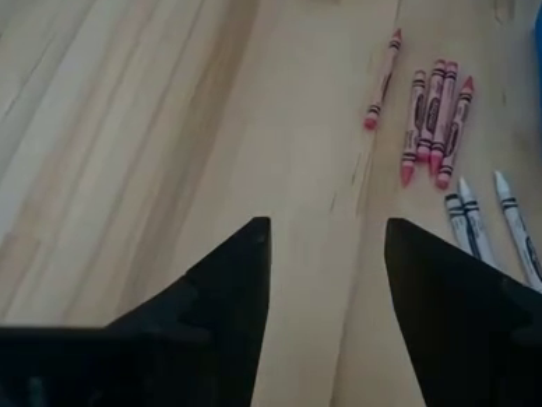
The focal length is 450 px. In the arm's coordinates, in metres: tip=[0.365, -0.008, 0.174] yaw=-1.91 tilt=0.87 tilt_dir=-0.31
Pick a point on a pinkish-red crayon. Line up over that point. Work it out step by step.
Pinkish-red crayon: pixel (373, 113)
Going straight down, the gripper lands at: (319, 346)
Gap right in the picture ≈ 0.043 m
Gap up in the picture ≈ 0.153 m
Picture right, in the arm's axes = (cos(yaw), sin(yaw)) = (cos(-1.91), sin(-1.91)) = (-0.333, -0.943)
Picture up, in the arm's axes = (-sin(yaw), cos(yaw)) = (0.943, -0.333)
Move = gap right · picture right + gap up · picture up = 0.043 · (-0.333, -0.943) + 0.153 · (0.943, -0.333) = (0.130, -0.091) m
New position = tip + move = (0.365, -0.008) + (0.130, -0.091) = (0.495, -0.099) m
Length of the move = √(0.130² + (-0.091)²) = 0.159 m
Already lined up (within 0.02 m)? 0.159 ≥ 0.02, so no
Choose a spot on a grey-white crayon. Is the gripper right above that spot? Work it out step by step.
Grey-white crayon: pixel (470, 202)
Going straight down, the gripper lands at: (319, 346)
Gap right in the picture ≈ 0.099 m
Gap up in the picture ≈ 0.086 m
Picture right, in the arm's axes = (cos(yaw), sin(yaw)) = (cos(-1.91), sin(-1.91)) = (-0.333, -0.943)
Picture up, in the arm's axes = (-sin(yaw), cos(yaw)) = (0.943, -0.333)
Move = gap right · picture right + gap up · picture up = 0.099 · (-0.333, -0.943) + 0.086 · (0.943, -0.333) = (0.048, -0.122) m
New position = tip + move = (0.365, -0.008) + (0.048, -0.122) = (0.413, -0.130) m
Length of the move = √(0.048² + (-0.122)²) = 0.131 m
Lined up (within 0.02 m)? 0.131 ≥ 0.02, so no
